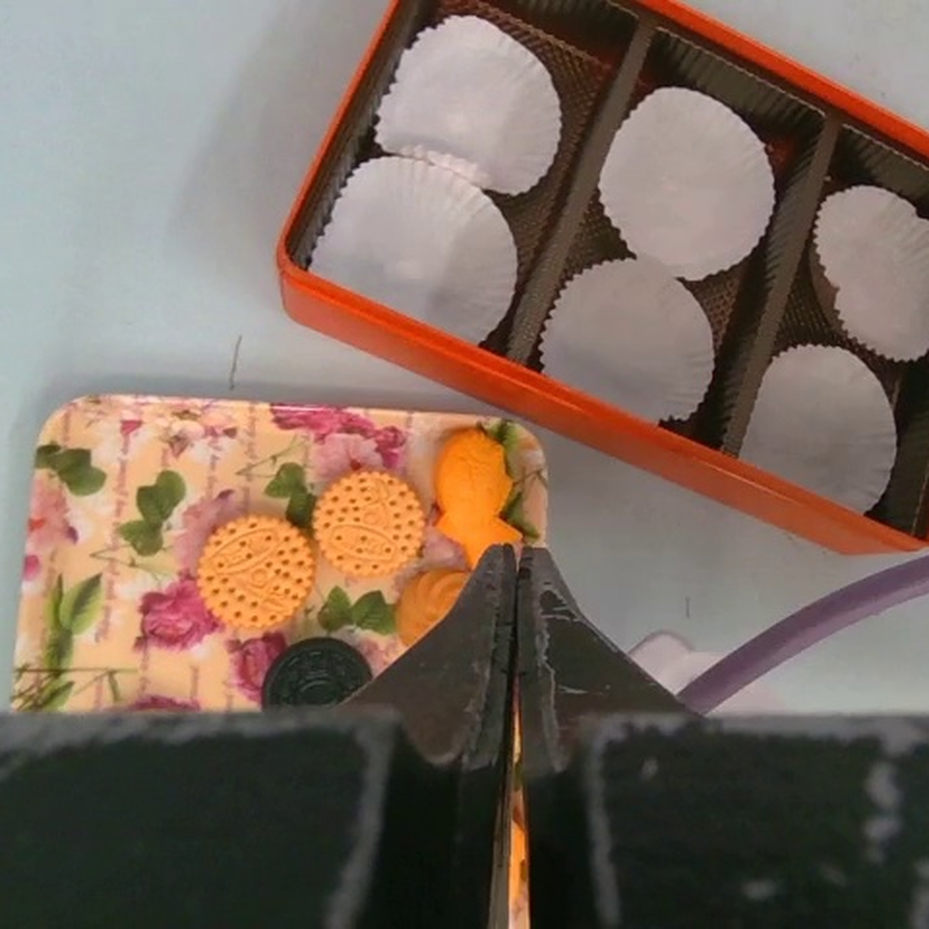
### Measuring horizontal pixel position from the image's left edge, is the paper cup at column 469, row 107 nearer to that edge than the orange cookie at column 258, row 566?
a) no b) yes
a

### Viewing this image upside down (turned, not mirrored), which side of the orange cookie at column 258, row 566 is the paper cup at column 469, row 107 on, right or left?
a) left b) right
a

